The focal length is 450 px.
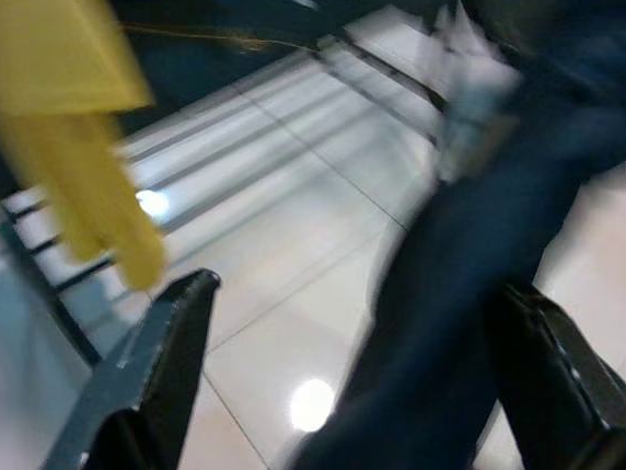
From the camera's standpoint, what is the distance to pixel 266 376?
823 millimetres

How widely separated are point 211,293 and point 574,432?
0.256ft

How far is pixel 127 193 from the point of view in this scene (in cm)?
58.2

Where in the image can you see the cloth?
(452, 297)

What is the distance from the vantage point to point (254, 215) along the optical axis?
3.304 feet

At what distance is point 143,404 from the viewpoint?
0.07 m

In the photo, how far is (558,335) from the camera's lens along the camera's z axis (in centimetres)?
7.9

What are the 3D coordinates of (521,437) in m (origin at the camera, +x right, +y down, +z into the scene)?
(0.039, 0.038, 0.083)

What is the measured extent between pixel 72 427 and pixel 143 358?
0.55 inches

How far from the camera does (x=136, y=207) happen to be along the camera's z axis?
0.60 m

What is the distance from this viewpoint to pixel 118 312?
0.86 m

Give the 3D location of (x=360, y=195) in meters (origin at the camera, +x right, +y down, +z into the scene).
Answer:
(0.115, -0.096, 1.075)

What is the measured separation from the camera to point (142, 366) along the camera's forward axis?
2.88 inches

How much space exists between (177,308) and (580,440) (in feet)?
0.24

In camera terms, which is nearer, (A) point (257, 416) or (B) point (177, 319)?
(B) point (177, 319)

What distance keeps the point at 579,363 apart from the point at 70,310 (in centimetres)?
96.3

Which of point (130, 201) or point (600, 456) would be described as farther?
point (130, 201)

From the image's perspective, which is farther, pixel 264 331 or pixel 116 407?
pixel 264 331
